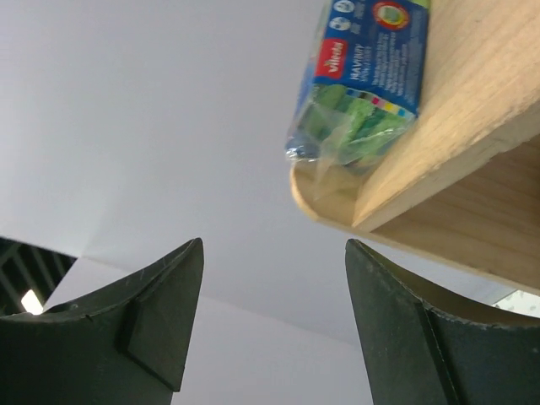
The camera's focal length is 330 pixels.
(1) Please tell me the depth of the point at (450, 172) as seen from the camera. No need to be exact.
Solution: 15 cm.
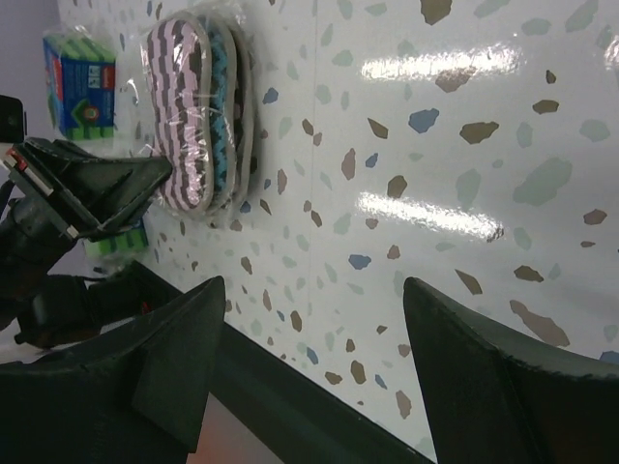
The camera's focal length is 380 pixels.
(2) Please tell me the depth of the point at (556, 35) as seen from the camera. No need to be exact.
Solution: 16 cm.
